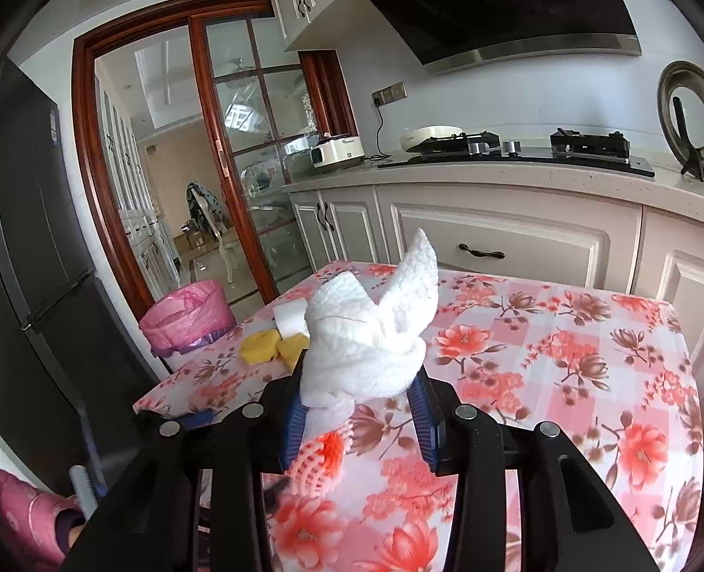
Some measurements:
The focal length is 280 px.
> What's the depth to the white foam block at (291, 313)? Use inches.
17.7 inches
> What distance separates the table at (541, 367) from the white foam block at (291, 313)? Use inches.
14.7 inches
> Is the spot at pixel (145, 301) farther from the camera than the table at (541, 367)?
yes
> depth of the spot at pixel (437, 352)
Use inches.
14.1 inches
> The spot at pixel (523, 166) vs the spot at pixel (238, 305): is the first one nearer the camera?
yes
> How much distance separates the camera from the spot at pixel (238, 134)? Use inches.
53.4 inches
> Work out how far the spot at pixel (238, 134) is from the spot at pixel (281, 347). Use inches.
57.3 inches
